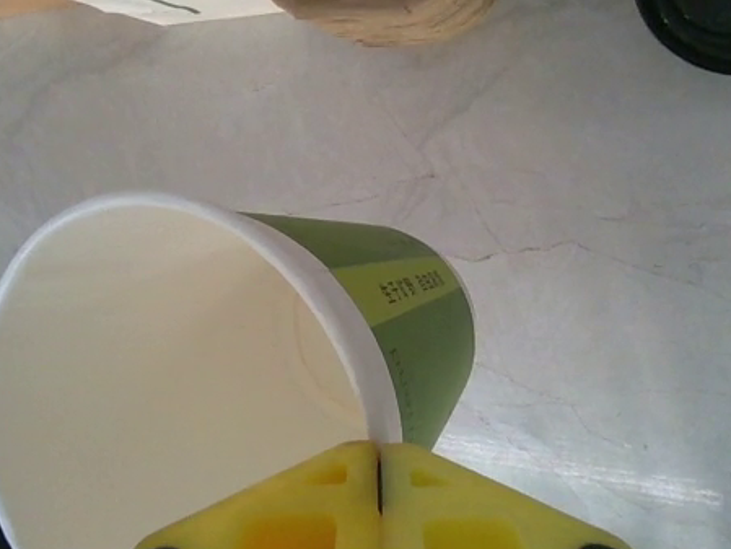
**What's the range from the camera to the paper cup at 204,382? (Unit: cm)**
16.9 centimeters

**Distance between the paper cup at 204,382 and the surface at 264,230 please
(Unit: cm)**
8.0 centimeters

**What distance separates the surface at 284,429 from the camera? (Unit: cm)**
17.9 centimeters

